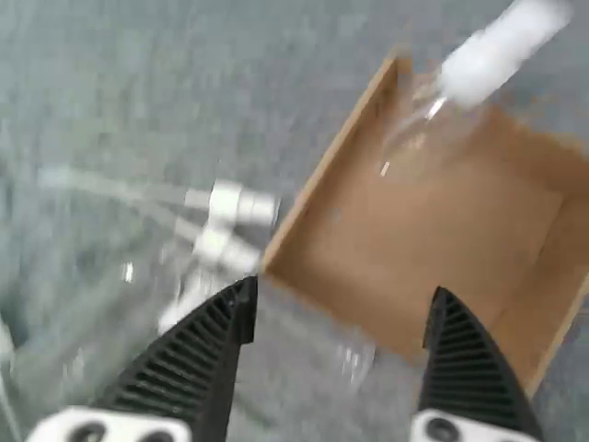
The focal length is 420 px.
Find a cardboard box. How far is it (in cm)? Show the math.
Pixel: (493, 229)
Edges: (386, 347), (509, 117)
Size in the image = √((509 − 386)² + (347 − 117)²) = 261 px
Physical size ≈ 19.4 cm
Depth = focal length × physical size / size in the image = 420 × 19.4 / 261 = 31.2 cm
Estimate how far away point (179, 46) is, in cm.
38.8
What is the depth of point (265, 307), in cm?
31.4
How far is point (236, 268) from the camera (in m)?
0.313
